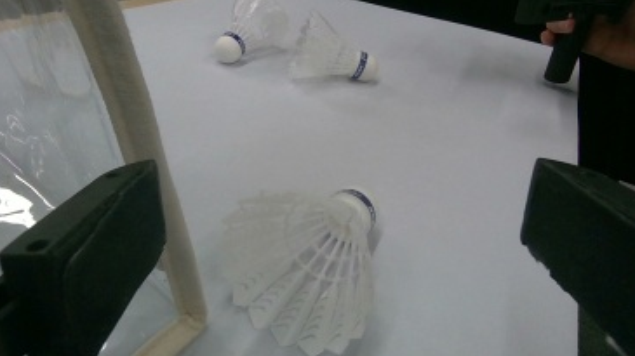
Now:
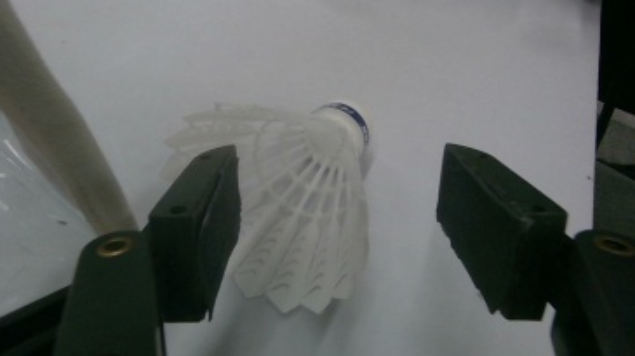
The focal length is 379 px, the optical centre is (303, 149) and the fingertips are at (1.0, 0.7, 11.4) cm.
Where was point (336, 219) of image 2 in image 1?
[351, 281]
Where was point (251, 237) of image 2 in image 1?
[283, 298]
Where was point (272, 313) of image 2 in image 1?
out of view
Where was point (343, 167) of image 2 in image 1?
[355, 241]
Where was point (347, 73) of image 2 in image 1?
[357, 163]
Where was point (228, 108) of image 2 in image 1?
[268, 194]
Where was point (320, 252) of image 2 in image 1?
[340, 307]
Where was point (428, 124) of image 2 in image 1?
[427, 202]
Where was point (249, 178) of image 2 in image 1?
[281, 249]
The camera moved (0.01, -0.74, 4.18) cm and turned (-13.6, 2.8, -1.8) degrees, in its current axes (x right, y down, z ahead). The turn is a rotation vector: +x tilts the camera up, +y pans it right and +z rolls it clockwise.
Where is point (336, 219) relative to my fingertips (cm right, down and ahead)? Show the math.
Match in image 1: (351, 281)
Lens distortion: small
With the camera's turn undone = (351, 281) rotated by (13.6, -2.8, 1.8) degrees = (328, 187)
Parallax in y = 187 - 219 = -32 px
Pixels from centre = 187 - 149 = 38 px
Depth = (focal length * move down - pixels from centre * move ahead) / parallax = (379 * (-0.74) - 38 * 4.18) / (-32) = (-280.46 - 158.84) / (-32) = -439.3 / (-32) = 13.7 cm
Right of the camera = (x - centre x) * depth / focal length = (336 - 303) * 13.7 / 379 = 1.2 cm
Down from the camera = (y - centre y) * depth / focal length = (219 - 149) * 13.7 / 379 = 2.5 cm
From the fingertips = (right, down, depth) - fingertips = (1.2, 2.5, 13.7) - (1.0, 0.7, 11.4) = (0.2, 1.8, 2.3) cm
Between the fingers? no
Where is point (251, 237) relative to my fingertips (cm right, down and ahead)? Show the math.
Match in image 1: (283, 298)
Lens distortion: small
With the camera's turn undone = (283, 298) rotated by (13.6, -2.8, 1.8) degrees = (263, 201)
Parallax in y = 201 - 237 = -36 px
Pixels from centre = 201 - 149 = 52 px
Depth = (focal length * move down - pixels from centre * move ahead) / parallax = (379 * (-0.74) - 52 * 4.18) / (-36) = (-280.46 - 217.36) / (-36) = -497.82 / (-36) = 13.8 cm
Right of the camera = (x - centre x) * depth / focal length = (251 - 303) * 13.8 / 379 = -1.9 cm
Down from the camera = (y - centre y) * depth / focal length = (237 - 149) * 13.8 / 379 = 3.2 cm
From the fingertips = (right, down, depth) - fingertips = (-1.9, 3.2, 13.8) - (1.0, 0.7, 11.4) = (-2.9, 2.5, 2.4) cm
Between the fingers? no
